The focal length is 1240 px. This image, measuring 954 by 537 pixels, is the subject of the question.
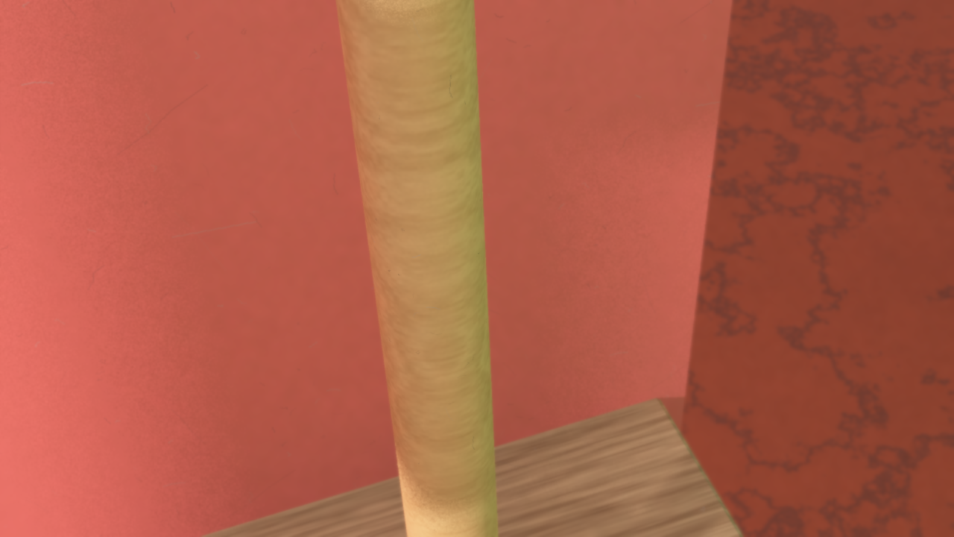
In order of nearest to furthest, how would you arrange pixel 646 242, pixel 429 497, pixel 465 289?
pixel 465 289 < pixel 429 497 < pixel 646 242

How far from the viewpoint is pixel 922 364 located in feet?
5.18

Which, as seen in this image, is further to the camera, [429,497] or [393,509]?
[393,509]

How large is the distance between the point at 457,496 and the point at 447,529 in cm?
1.1

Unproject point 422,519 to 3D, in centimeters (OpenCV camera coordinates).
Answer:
(-1.1, 5.2, 25.5)

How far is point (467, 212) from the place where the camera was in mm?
200

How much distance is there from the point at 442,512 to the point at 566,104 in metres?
0.14

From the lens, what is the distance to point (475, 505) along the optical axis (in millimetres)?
252

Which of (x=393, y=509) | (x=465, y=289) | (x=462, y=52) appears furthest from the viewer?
(x=393, y=509)

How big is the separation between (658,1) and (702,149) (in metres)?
0.06

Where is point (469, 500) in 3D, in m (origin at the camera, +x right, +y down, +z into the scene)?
(-0.002, 0.047, 0.250)

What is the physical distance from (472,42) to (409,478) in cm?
10.1

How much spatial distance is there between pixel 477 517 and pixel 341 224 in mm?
118

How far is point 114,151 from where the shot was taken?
30.7 cm

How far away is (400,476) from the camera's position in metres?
0.25

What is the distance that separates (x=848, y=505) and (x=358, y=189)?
1.22m

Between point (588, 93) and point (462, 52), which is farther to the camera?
point (588, 93)

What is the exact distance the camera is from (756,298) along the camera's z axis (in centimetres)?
167.5

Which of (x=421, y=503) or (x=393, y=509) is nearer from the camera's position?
(x=421, y=503)

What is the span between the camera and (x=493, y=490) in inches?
10.11

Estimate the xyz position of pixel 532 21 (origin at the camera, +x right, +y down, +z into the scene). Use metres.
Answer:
(0.015, -0.065, 0.324)

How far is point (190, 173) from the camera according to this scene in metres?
0.32

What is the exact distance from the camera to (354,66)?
0.18 metres
